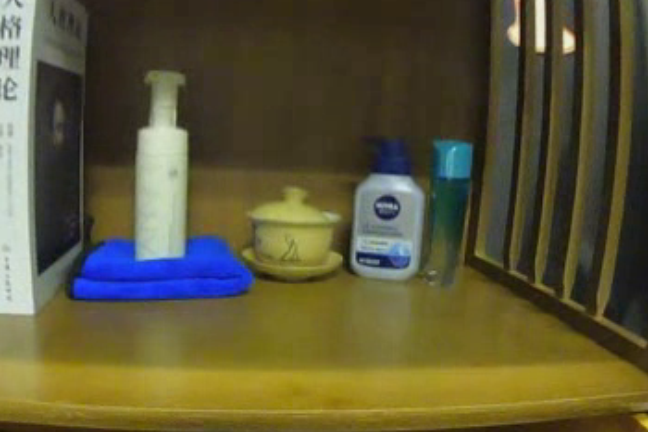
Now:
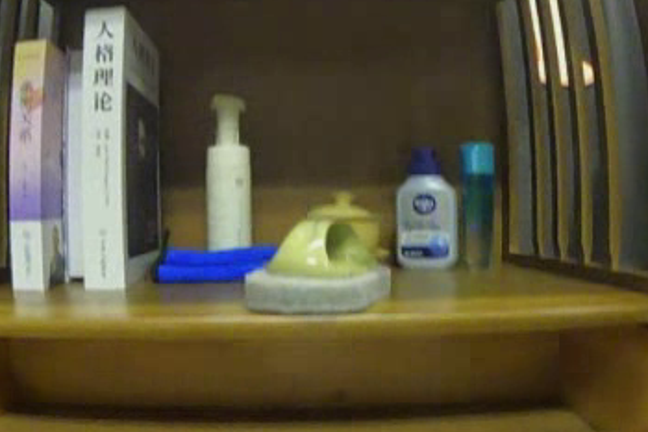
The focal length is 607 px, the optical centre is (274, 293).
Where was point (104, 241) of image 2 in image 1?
[8, 259]
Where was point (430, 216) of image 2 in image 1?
[392, 221]
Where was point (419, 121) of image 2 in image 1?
[388, 102]
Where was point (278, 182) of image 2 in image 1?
[220, 163]
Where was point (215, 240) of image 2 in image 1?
[143, 242]
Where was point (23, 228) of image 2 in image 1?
out of view
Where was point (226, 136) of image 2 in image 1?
[161, 116]
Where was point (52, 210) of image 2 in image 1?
out of view
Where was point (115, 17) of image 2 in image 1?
out of view
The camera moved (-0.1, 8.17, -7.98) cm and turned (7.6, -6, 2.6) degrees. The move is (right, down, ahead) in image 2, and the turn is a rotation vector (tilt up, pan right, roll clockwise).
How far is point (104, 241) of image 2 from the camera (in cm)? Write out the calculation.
Same point in image 1: (8, 259)
Lens distortion: too large to triangulate
Estimated depth ≈ 48.3 cm
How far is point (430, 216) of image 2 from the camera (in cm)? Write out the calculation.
Same point in image 1: (392, 221)
Lens distortion: too large to triangulate
Estimated depth ≈ 58.6 cm
